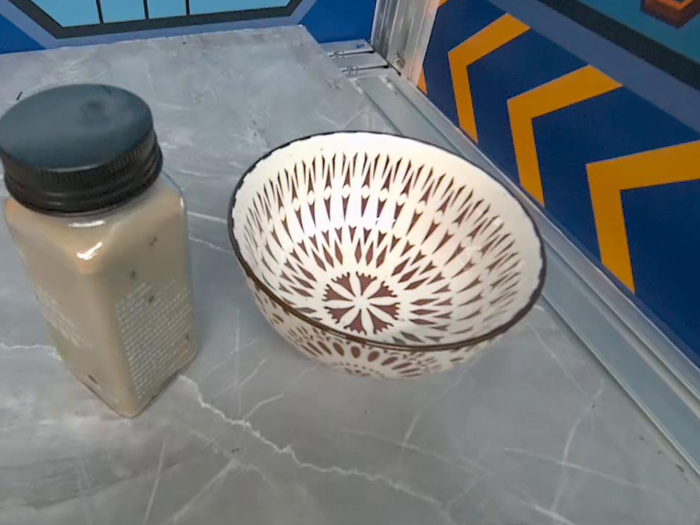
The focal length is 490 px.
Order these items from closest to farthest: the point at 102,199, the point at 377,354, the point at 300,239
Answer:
the point at 102,199 → the point at 377,354 → the point at 300,239

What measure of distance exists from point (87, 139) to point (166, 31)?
0.343 m

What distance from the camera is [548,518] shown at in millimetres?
188

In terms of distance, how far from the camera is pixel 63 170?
110 millimetres

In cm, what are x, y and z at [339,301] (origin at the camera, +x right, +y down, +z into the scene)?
(-0.7, 1.6, 21.9)

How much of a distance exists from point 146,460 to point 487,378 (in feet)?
0.472

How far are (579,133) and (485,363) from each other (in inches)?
7.76

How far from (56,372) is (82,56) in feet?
0.938

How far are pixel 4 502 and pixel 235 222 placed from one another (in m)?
0.122

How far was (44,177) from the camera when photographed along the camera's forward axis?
0.364ft

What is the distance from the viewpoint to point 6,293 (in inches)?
8.08

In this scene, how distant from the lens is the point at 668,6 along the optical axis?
11.80 inches

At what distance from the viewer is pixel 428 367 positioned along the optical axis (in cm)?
16.2

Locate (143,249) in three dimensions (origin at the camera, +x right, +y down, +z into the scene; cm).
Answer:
(-6.1, -0.4, 13.5)

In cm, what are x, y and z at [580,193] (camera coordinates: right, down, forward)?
(14.7, -4.3, 36.4)

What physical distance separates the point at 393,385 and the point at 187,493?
92 mm

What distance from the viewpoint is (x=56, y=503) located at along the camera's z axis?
15.3cm

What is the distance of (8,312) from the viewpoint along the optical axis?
7.80 inches

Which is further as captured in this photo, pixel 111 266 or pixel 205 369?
pixel 205 369

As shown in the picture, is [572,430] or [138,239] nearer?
[138,239]

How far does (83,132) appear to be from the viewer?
120 mm

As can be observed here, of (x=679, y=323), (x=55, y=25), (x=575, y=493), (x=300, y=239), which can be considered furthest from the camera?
(x=55, y=25)

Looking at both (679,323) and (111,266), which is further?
(679,323)
